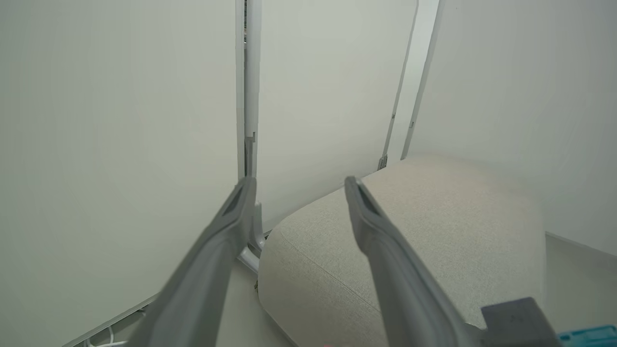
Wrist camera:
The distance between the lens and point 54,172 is forty-one centimetres.
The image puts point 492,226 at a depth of sixty centimetres.
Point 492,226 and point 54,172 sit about ninety-eight centimetres from each other.
